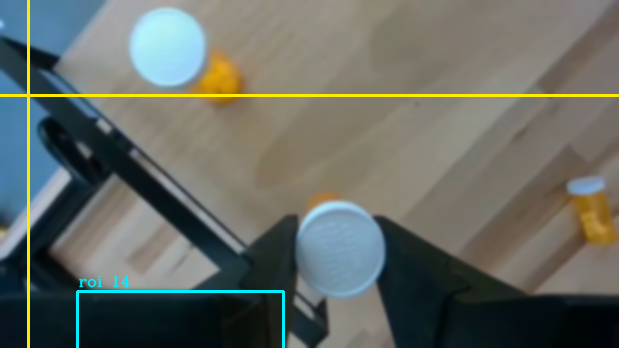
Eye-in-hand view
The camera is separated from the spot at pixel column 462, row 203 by 31cm.
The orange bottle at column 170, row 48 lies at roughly 11cm from the camera.
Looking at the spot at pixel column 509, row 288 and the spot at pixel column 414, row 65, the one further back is the spot at pixel column 414, row 65.
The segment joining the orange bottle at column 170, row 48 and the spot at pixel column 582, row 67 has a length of 37cm.
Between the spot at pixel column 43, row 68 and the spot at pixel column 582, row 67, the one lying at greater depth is the spot at pixel column 582, row 67.
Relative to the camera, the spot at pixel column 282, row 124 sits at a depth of 17cm.
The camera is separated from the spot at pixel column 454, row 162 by 16cm.
